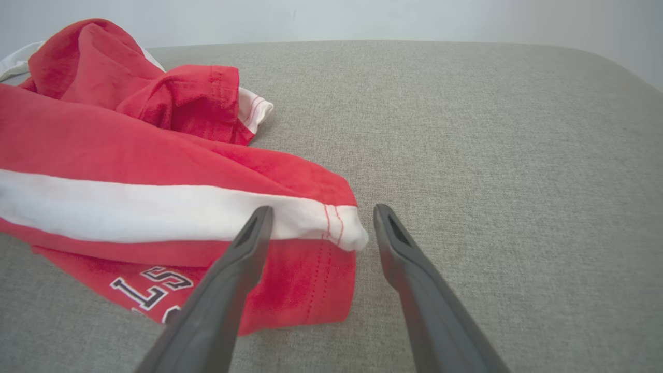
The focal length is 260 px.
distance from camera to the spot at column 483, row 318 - 114 mm
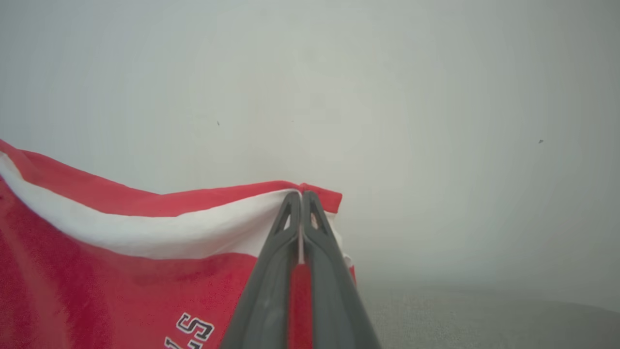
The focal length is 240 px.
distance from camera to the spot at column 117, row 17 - 481 mm
